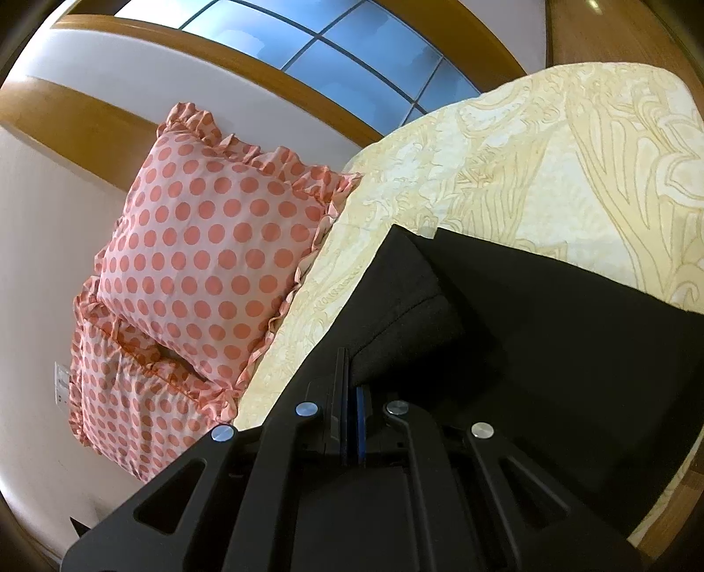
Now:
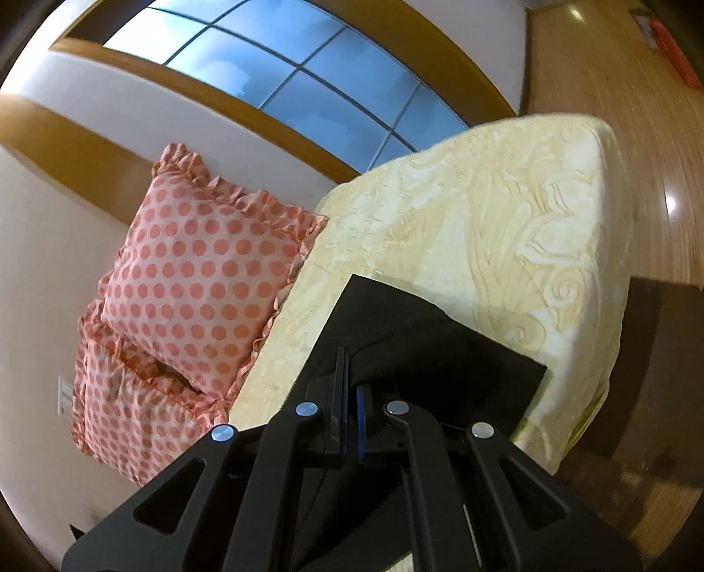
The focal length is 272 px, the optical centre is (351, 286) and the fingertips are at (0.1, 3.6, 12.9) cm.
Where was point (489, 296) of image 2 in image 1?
[643, 242]
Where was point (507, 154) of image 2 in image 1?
[603, 92]
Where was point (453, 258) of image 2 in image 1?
[574, 197]
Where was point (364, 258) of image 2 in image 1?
[427, 208]
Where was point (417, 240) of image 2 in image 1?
[508, 180]
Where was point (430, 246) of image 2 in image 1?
[533, 184]
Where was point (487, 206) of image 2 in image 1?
[600, 139]
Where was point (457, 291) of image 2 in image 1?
[594, 237]
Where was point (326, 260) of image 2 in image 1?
[365, 218]
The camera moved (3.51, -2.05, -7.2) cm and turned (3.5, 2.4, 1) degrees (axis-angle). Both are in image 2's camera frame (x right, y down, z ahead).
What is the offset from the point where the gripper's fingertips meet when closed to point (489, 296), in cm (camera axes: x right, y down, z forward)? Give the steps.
Same point in image 1: (643, 242)
Lens distortion: too large to triangulate
Estimated depth: about 13.4 cm
Right of the camera: about 7.5 cm
Down from the camera: about 0.6 cm
From the fingertips = (right, down, depth) - fingertips = (7.5, 0.6, 13.4) - (0.1, 3.6, 12.9) = (7.4, -3.0, 0.5) cm
Between the fingers? no
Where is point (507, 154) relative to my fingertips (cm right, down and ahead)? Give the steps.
Same point in image 1: (603, 92)
Lens distortion: too large to triangulate
Estimated depth: about 16.0 cm
Right of the camera: about 11.6 cm
Down from the camera: about -9.8 cm
From the fingertips = (right, down, depth) - fingertips = (11.6, -9.8, 16.0) - (0.1, 3.6, 12.9) = (11.5, -13.4, 3.1) cm
Between the fingers? no
